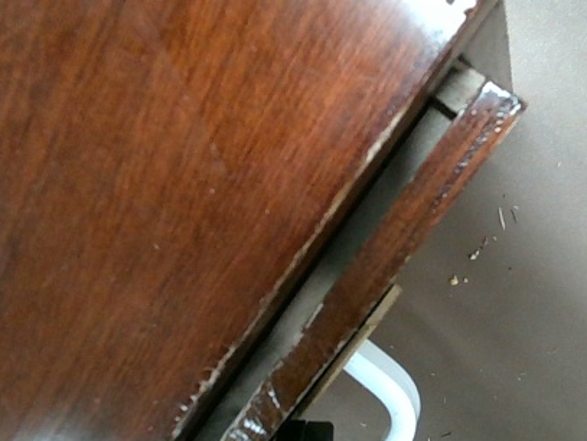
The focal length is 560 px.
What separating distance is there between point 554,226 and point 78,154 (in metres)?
0.240

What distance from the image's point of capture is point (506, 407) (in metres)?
0.298

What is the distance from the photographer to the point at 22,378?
0.434 feet

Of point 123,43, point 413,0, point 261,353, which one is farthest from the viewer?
point 261,353

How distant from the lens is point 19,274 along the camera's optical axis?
0.128 m

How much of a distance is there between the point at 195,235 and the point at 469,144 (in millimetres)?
58

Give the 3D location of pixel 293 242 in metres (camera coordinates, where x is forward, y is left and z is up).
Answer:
(0.103, 0.000, -0.004)

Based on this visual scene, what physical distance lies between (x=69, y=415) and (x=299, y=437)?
0.180ft

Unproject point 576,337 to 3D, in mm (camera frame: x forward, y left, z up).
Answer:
(280, -149, -62)

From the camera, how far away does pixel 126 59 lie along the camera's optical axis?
0.111m

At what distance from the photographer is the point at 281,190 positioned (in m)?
0.103

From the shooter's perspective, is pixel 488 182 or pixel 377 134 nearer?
pixel 377 134

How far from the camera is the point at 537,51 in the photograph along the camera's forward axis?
0.271m

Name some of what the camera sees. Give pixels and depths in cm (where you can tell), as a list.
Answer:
- box (91, 179): 11.8 cm
- white bar handle (403, 412)
- drawer (388, 239): 12.1 cm

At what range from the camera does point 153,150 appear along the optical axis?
11.1cm

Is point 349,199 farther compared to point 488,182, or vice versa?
point 488,182

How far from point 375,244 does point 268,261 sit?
2.8cm

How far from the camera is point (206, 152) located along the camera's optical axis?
107 millimetres
